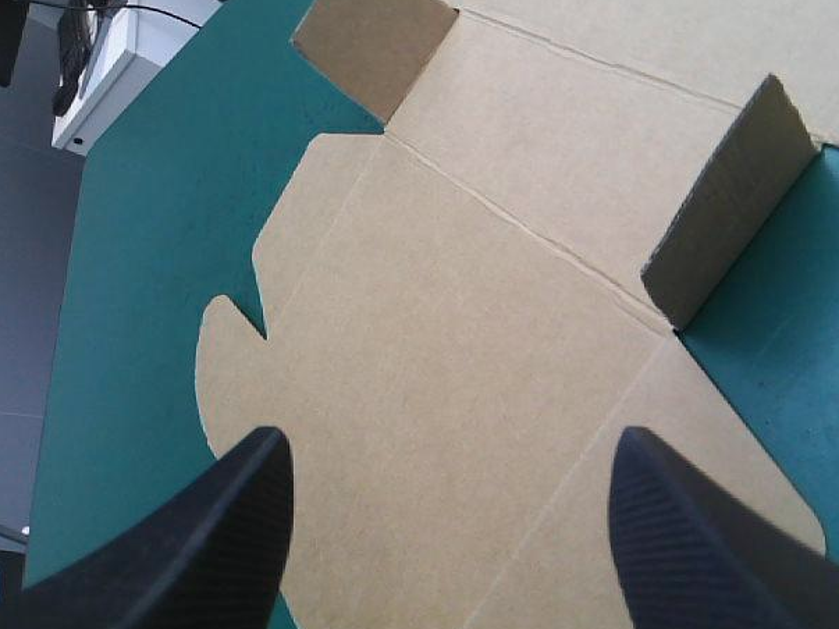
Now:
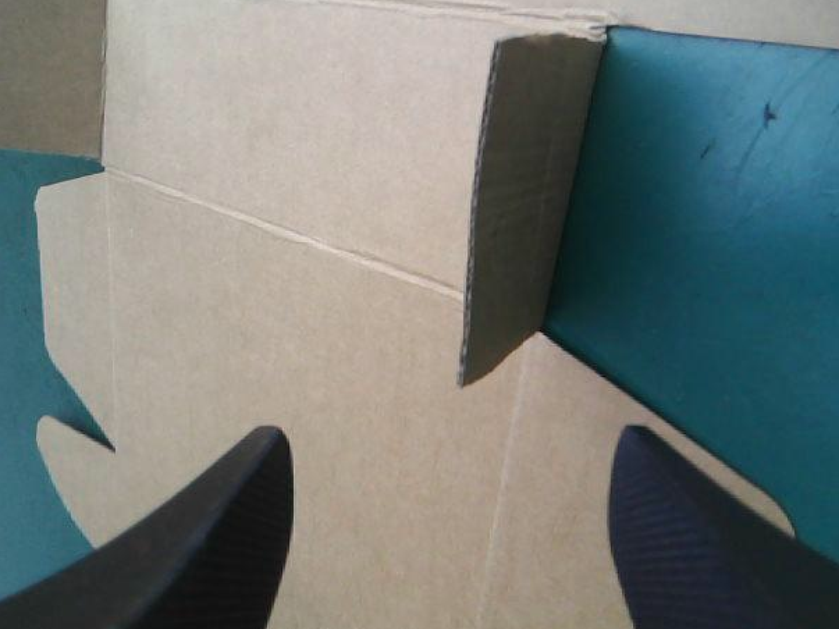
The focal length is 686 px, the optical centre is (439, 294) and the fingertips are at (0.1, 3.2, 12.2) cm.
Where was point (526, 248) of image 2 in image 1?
[708, 248]
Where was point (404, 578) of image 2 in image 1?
[464, 503]
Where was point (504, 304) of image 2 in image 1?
[674, 273]
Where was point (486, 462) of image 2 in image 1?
[583, 425]
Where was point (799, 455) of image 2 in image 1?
out of view
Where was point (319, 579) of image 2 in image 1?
[386, 487]
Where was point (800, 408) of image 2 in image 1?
out of view
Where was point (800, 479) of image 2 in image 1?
out of view
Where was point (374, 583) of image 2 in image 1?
[435, 501]
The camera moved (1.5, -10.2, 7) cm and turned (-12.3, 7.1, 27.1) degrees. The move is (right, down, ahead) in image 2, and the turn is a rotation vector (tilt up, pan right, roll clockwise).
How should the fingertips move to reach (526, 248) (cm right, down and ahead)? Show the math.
Same point in image 1: (708, 248)
Lens distortion: small
Without the rotation = (708, 248) rotated by (12.3, -7.1, -27.1) degrees = (543, 3)
Shift in y = 3 − 248 = -245 px
Pixels from centre = 3 − 294 = -291 px
Depth = (focal length × move down − pixels from centre × move ahead) ÷ shift = (686 × (-10.2) − (-291) × 7) ÷ (-245) = (-6997.2 − (-2037)) ÷ (-245) = -4960.2 ÷ (-245) = 20.2 cm
Right of the camera = (x − centre x) × depth ÷ focal length = (526 − 439) × 20.2 ÷ 686 = 2.6 cm
Down from the camera = (y − centre y) × depth ÷ focal length = (248 − 294) × 20.2 ÷ 686 = -1.4 cm
Offset = (right, down, depth) − fingertips = (2.6, -1.4, 20.2) − (0.1, 3.2, 12.2) = (2.5, -4.6, 8.0) cm
Would closing now pinch that exact spot? no
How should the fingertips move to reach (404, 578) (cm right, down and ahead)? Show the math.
Same point in image 1: (464, 503)
Lens distortion: small
Without the rotation = (464, 503) rotated by (12.3, -7.1, -27.1) degrees = (438, 341)
Shift in y = 341 − 578 = -237 px
Pixels from centre = 341 − 294 = 47 px
Depth = (focal length × move down − pixels from centre × move ahead) ÷ shift = (686 × (-10.2) − 47 × 7) ÷ (-237) = (-6997.2 − 329) ÷ (-237) = -7326.2 ÷ (-237) = 30.9 cm
Right of the camera = (x − centre x) × depth ÷ focal length = (404 − 439) × 30.9 ÷ 686 = -1.6 cm
Down from the camera = (y − centre y) × depth ÷ focal length = (578 − 294) × 30.9 ÷ 686 = 12.8 cm
Offset = (right, down, depth) − fingertips = (-1.6, 12.8, 30.9) − (0.1, 3.2, 12.2) = (-1.7, 9.6, 18.7) cm
Would closing now pinch that exact spot? no
